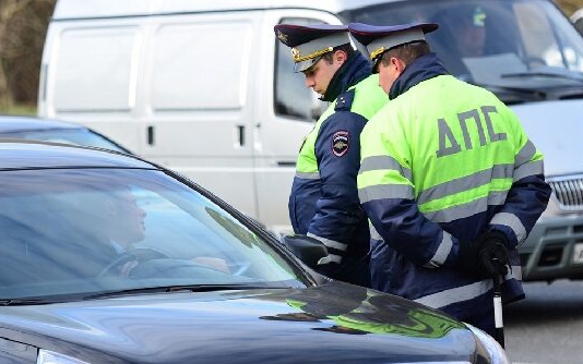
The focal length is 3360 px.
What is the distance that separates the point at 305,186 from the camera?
14305 mm

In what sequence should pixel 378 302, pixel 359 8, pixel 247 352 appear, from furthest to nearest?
pixel 359 8 → pixel 378 302 → pixel 247 352

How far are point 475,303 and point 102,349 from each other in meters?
3.61

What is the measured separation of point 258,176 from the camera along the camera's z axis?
24.1 metres

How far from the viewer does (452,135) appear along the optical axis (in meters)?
12.4

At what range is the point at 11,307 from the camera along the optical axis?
10.1m

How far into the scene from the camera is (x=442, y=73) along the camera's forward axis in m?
12.7

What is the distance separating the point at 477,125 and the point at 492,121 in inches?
3.7

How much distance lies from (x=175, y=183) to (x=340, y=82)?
2.16 meters

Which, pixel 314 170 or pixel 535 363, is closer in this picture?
pixel 314 170

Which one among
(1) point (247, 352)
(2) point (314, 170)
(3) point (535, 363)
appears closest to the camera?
(1) point (247, 352)

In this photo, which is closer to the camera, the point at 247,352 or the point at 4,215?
the point at 247,352

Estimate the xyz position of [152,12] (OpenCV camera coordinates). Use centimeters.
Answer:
(-109, -133, 2634)

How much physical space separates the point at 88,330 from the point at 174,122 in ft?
52.9

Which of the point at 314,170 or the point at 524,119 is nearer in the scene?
the point at 314,170

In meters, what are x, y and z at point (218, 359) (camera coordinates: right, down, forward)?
(-0.20, 0.49, 9.20)

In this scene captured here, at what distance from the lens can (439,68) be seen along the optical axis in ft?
41.8

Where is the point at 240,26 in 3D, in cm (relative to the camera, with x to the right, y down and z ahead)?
(-37, -114, 2462)

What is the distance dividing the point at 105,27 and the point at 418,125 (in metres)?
15.2

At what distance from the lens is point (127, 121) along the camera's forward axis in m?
26.7

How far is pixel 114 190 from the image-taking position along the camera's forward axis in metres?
11.8

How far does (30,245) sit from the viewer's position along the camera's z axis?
10.9 metres

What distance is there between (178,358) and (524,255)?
11.8m
